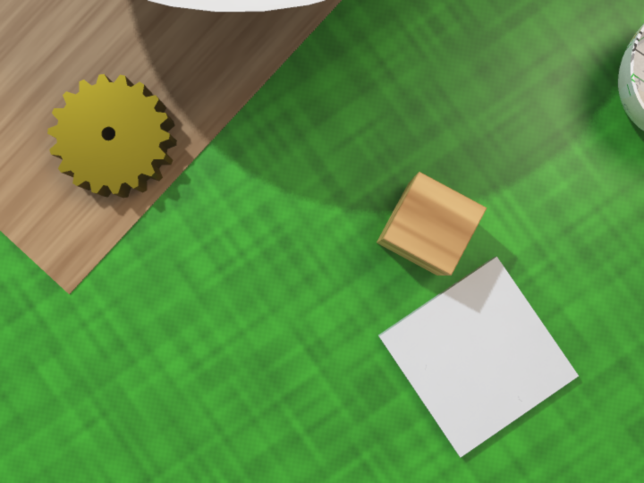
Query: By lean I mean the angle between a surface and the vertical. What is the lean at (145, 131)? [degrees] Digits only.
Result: 90
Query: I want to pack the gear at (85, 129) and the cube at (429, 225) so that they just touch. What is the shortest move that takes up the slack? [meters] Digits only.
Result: 0.095
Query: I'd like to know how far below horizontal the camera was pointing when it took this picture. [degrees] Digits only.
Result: 87
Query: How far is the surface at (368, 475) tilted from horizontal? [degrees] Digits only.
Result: 0
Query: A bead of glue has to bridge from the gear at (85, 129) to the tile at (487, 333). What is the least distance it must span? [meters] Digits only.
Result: 0.115
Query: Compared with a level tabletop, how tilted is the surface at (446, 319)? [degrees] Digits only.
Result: 0
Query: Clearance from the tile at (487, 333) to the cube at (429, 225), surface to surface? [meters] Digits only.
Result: 0.007
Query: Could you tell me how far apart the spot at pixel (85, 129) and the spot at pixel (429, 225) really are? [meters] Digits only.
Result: 0.146
